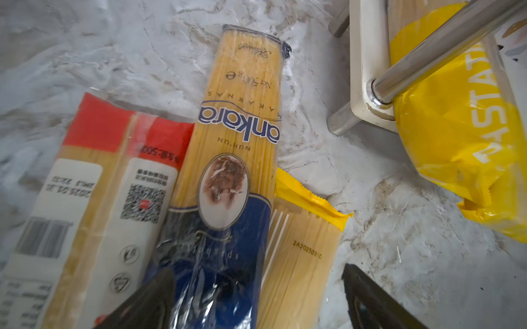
**Question:** If the red-ended packet located at x=74, y=271 stays put, which way does the yellow bag located at x=458, y=118 go to reach it, right or left?
**Answer:** left

**Question:** For moving the red-ended packet located at x=74, y=271 to the yellow bag located at x=458, y=118, state the direction in the image: up or down.
**Answer:** up

